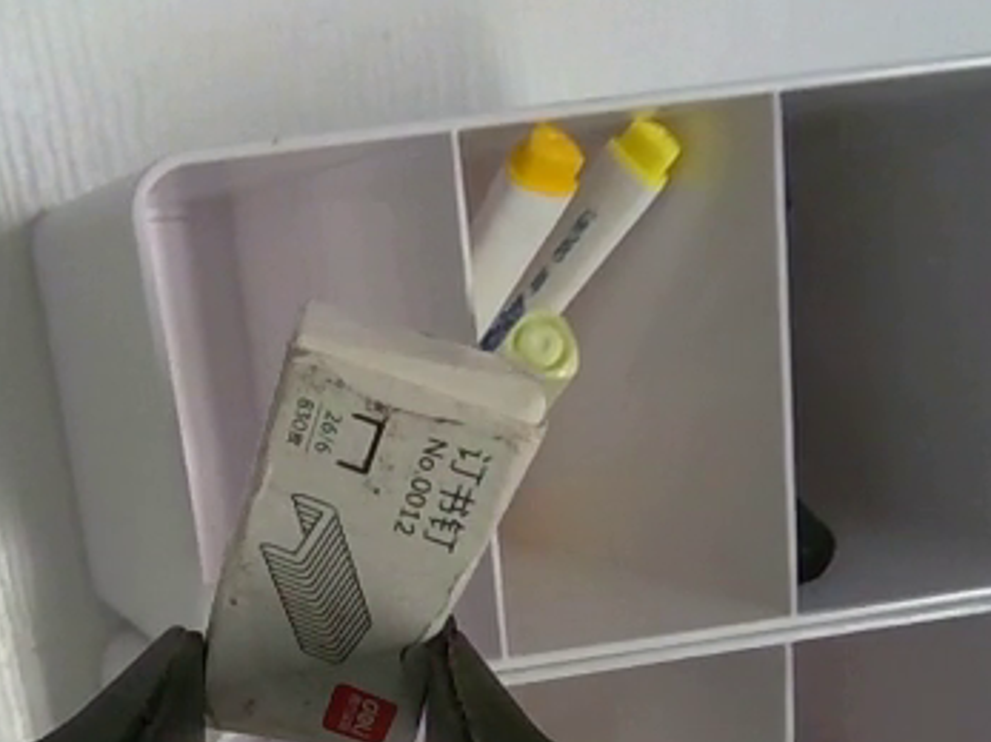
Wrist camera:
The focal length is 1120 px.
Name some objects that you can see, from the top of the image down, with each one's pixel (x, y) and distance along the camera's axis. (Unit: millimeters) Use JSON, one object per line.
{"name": "white yellow-capped marker", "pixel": [629, 172], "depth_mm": 200}
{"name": "white yellow-capped marker", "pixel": [538, 178], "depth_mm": 183}
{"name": "white yellow-capped marker", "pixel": [544, 346], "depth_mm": 175}
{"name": "black object", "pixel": [815, 543], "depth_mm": 218}

